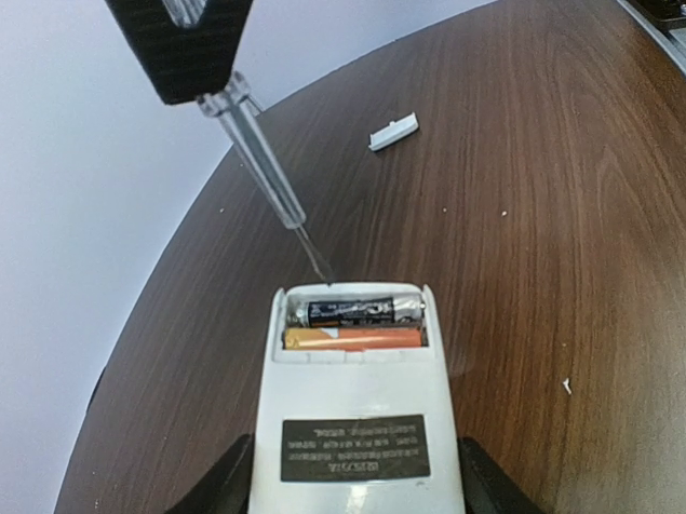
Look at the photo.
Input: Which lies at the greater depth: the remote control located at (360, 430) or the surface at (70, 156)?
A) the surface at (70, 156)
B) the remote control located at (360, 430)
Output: A) the surface at (70, 156)
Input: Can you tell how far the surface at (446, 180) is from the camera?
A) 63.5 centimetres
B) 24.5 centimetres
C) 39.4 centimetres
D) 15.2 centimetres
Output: B) 24.5 centimetres
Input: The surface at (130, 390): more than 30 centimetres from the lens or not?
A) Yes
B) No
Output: A) Yes
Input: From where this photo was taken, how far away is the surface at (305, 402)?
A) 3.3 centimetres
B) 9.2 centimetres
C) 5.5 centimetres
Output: B) 9.2 centimetres
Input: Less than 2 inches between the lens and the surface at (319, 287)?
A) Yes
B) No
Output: B) No
